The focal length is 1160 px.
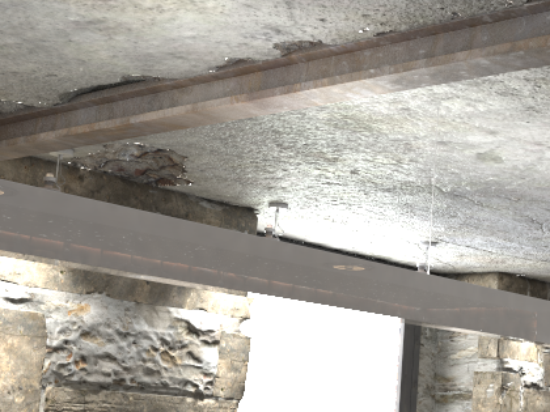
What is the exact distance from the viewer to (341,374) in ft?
17.1

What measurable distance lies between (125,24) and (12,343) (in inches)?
61.2

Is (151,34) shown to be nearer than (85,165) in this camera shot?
Yes

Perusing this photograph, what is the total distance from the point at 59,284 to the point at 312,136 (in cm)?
108

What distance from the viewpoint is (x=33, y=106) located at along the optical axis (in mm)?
3164

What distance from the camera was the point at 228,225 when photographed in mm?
4281

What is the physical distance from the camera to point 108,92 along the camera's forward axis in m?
2.93

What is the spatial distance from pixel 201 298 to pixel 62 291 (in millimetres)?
566

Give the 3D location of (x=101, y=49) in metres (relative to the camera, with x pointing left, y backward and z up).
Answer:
(0.37, -2.56, 0.33)

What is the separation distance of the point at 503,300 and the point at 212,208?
1.61m

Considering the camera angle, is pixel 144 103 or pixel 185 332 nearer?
pixel 144 103

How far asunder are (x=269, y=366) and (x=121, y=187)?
4.23ft

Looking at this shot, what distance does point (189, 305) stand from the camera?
13.5 feet

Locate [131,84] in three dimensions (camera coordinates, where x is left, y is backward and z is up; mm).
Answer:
(340, -2867, 291)

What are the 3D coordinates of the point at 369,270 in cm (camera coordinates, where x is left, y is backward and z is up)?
(-20, -250, -14)

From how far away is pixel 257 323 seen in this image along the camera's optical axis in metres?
4.88

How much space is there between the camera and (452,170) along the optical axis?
3.43 m

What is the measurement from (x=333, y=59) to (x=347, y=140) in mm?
769

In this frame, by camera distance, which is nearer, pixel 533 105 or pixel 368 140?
pixel 533 105

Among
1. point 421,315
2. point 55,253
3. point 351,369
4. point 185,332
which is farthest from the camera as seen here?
point 351,369

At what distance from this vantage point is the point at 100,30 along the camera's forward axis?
245 cm

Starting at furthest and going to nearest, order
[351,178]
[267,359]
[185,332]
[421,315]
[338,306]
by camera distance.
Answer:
[267,359], [185,332], [351,178], [421,315], [338,306]

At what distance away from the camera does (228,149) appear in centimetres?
341
